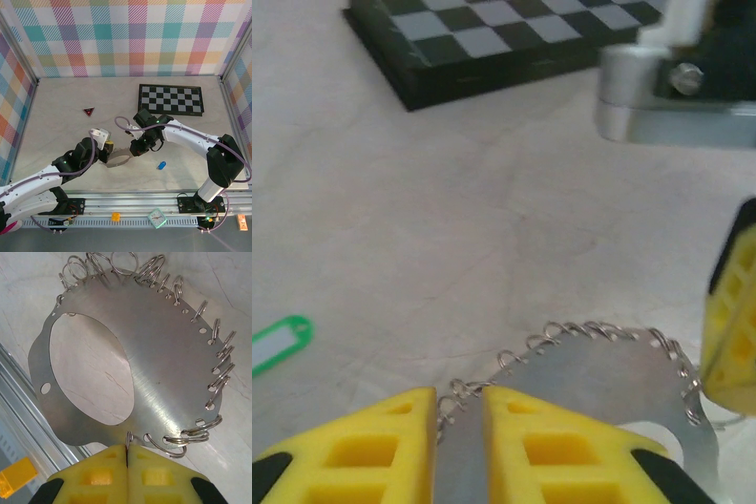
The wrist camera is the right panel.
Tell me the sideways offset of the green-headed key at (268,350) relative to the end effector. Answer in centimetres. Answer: About 10.7 centimetres to the left.
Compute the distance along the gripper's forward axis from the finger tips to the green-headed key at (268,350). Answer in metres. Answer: 0.117 metres ahead.
